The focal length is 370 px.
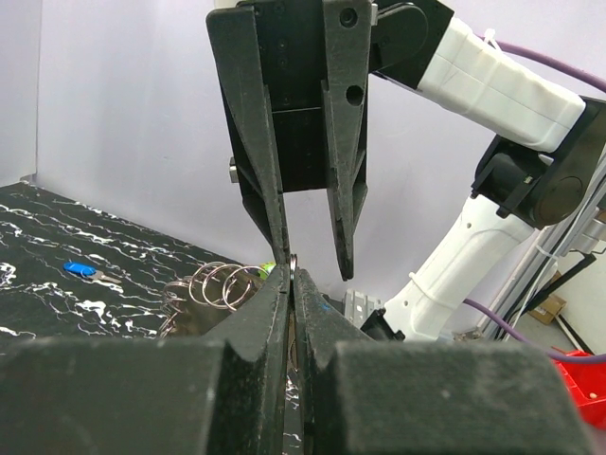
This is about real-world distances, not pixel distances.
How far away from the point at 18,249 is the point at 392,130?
663 millimetres

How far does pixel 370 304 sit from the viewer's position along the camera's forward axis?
783mm

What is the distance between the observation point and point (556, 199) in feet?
1.23

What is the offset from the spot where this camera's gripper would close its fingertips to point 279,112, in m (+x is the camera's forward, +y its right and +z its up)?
(0.042, -0.007, 0.079)

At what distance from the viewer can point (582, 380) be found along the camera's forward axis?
2.499ft

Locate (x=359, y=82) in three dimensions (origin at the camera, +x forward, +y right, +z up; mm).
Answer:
(166, 29, 66)

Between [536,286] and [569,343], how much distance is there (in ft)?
8.24

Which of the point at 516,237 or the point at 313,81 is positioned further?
the point at 516,237

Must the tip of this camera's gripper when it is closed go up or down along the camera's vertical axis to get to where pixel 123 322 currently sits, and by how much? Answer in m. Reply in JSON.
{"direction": "down", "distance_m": 0.115}

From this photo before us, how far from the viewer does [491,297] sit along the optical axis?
29.82 inches

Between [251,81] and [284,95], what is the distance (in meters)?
0.03

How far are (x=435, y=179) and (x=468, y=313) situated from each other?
0.30 metres

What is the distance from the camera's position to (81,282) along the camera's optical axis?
0.58m

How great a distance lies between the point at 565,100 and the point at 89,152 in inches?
32.30

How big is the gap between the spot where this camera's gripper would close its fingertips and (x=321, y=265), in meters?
0.64

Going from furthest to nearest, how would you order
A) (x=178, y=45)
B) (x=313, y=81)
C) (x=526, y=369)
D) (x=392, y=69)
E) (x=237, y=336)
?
(x=178, y=45) → (x=392, y=69) → (x=313, y=81) → (x=237, y=336) → (x=526, y=369)

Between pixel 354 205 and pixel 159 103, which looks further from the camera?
pixel 159 103

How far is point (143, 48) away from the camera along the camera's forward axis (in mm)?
683

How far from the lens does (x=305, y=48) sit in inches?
6.89

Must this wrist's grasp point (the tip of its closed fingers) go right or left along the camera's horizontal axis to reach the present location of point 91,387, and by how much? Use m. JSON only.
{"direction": "left", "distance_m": 0.016}

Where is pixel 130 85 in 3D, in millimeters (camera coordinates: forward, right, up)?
(711, -321, 280)

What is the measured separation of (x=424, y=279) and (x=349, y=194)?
1.058 ft

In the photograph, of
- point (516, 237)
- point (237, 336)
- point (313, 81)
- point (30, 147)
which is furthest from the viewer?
point (30, 147)

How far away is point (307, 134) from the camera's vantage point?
0.658 feet

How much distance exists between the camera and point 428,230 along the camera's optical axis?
727mm

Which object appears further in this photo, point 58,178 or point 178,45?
point 58,178

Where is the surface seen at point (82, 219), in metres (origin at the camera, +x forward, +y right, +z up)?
(0.731, -0.424, 0.022)
